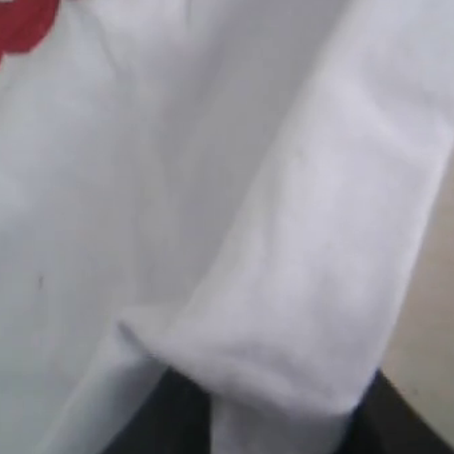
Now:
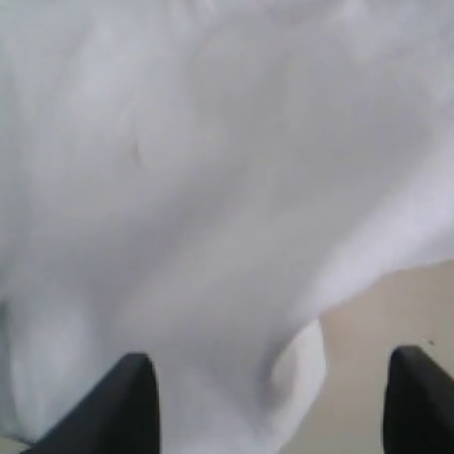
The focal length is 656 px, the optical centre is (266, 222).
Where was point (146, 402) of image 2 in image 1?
on the gripper
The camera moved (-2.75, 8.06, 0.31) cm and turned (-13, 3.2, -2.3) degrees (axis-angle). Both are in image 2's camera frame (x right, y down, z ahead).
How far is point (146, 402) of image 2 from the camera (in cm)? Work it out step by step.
Match in image 1: it moves with the camera, so can't triangulate
Depth ≈ 10.7 cm
